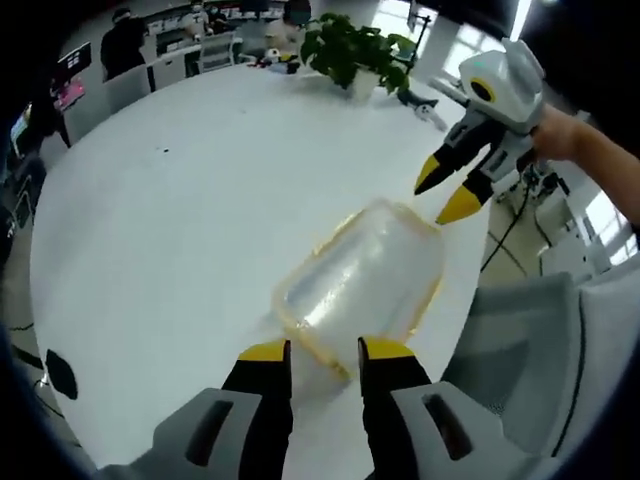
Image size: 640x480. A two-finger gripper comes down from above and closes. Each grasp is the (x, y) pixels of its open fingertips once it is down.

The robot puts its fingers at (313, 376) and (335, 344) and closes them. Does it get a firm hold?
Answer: Yes

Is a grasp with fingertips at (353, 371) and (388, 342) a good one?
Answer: No

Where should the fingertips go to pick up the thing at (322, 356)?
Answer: [[317, 372], [334, 351]]

